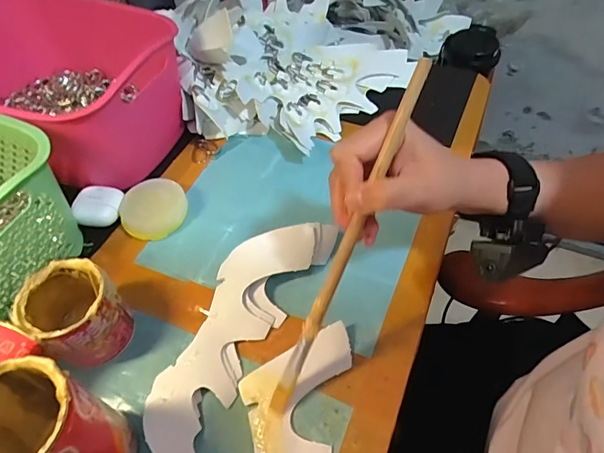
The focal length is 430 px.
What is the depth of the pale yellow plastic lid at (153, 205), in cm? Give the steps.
Opposite edges: (118, 209), (188, 209)
Real size ~ 7.3 cm
Size in the image = 188 - 118 = 70 px
Depth = focal length * real size / size in the image = 430 * 7.3 / 70 = 44.8 cm
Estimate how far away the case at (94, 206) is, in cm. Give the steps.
Opposite edges: (71, 206), (119, 206)
Real size ~ 5.1 cm
Size in the image = 119 - 71 = 48 px
Depth = focal length * real size / size in the image = 430 * 5.1 / 48 = 45.7 cm
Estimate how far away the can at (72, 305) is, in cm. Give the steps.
Opposite edges: (32, 274), (120, 352)
Real size ~ 9.8 cm
Size in the image = sqrt((120 - 32)**2 + (352 - 274)**2) = 118 px
Depth = focal length * real size / size in the image = 430 * 9.8 / 118 = 35.7 cm
